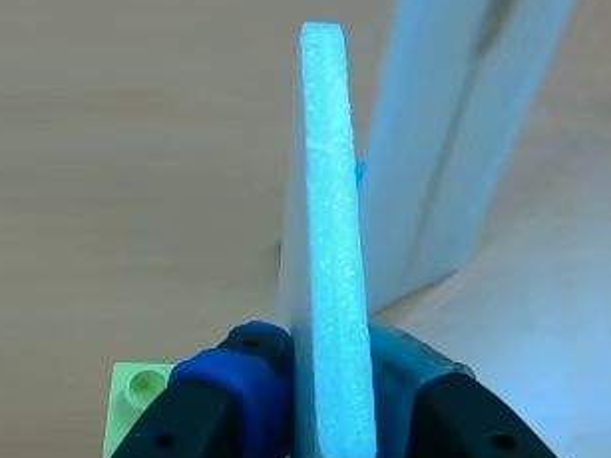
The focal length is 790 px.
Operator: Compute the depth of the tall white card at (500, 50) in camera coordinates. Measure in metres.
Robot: Approx. 0.157m.
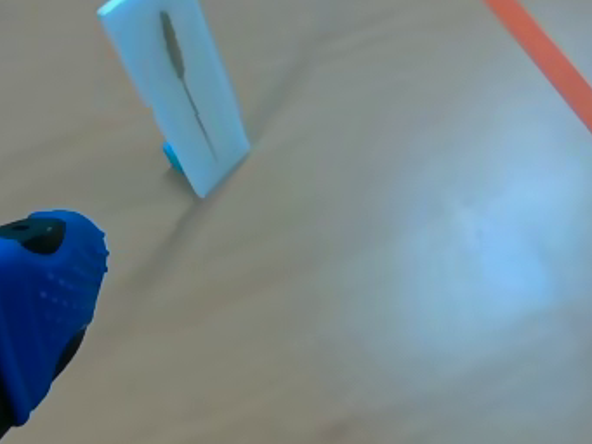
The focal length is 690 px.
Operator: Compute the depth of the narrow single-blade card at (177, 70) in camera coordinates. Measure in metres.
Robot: Approx. 0.347m.
